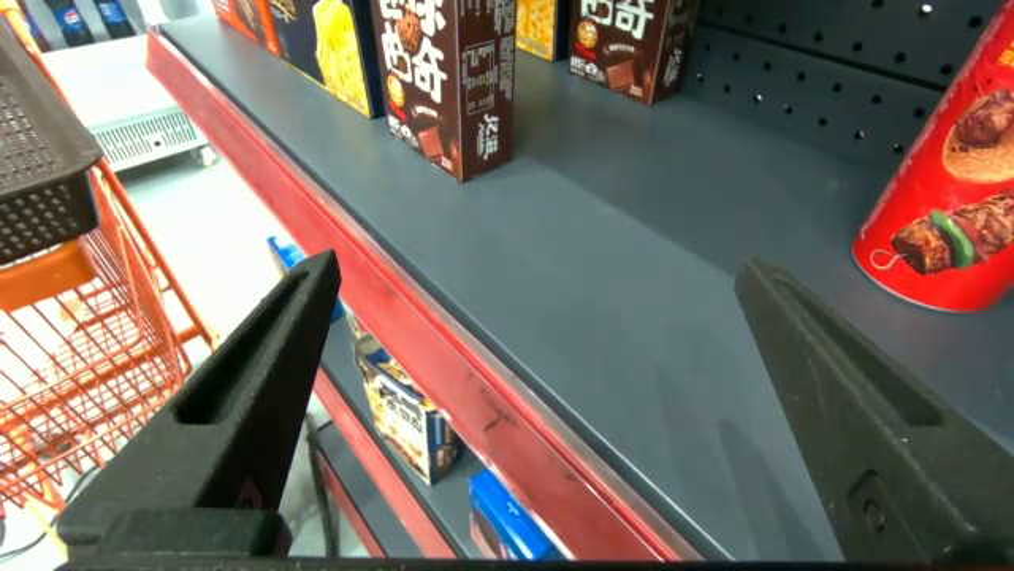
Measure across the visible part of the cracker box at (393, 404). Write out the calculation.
Physical size ≈ 16.5 cm
Edges: (355, 359), (448, 469)
Size in pixels = √((448 − 355)² + (469 − 359)²) = 144 px
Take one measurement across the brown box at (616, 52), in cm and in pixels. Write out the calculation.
Physical size ≈ 9.3 cm
Edges: (571, 52), (683, 52)
Size in pixels = 683 − 571 = 112 px
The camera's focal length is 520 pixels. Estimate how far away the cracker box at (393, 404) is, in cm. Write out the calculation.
Distance from the camera = focal length × physical size ÷ size in pixels = 520 × 16.5 ÷ 144 = 59.6 cm
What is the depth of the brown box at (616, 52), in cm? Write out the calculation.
Distance from the camera = focal length × physical size ÷ size in pixels = 520 × 9.3 ÷ 112 = 43.2 cm
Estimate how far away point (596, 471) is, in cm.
20.7
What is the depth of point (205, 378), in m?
0.08
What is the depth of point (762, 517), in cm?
19.5
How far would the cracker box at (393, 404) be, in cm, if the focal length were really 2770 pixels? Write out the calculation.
Distance from the camera = focal length × physical size ÷ size in pixels = 2770 × 16.5 ÷ 144 = 317.4 cm
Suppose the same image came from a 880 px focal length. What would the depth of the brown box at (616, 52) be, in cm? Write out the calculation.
Distance from the camera = focal length × physical size ÷ size in pixels = 880 × 9.3 ÷ 112 = 73.1 cm
